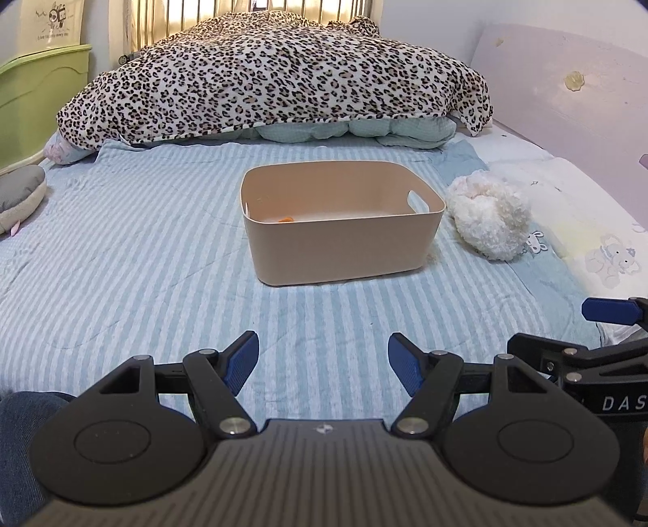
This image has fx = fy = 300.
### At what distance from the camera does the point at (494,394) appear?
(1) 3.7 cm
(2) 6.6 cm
(2)

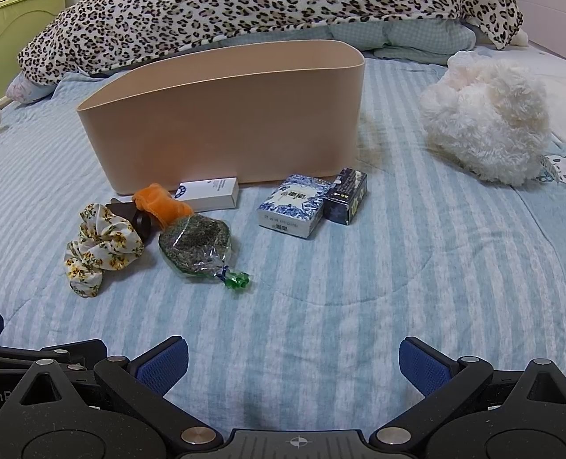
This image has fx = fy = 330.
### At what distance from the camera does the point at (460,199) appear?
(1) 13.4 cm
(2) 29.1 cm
(2)

